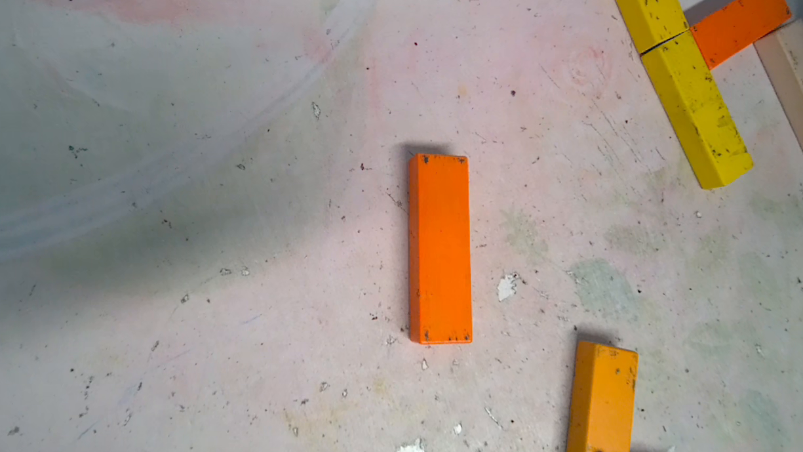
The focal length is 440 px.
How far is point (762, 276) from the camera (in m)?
0.282
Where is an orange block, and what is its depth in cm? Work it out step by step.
Pixel: (441, 322)
Opposite edges: (409, 249), (470, 248)
Span in pixels = √((470 − 409)² + (249 − 248)²) = 61 px
True span ≈ 3.1 cm
Depth = focal length × true span ÷ span in pixels = 440 × 3.1 ÷ 61 = 22.4 cm
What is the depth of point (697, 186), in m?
0.278
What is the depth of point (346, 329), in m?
0.218
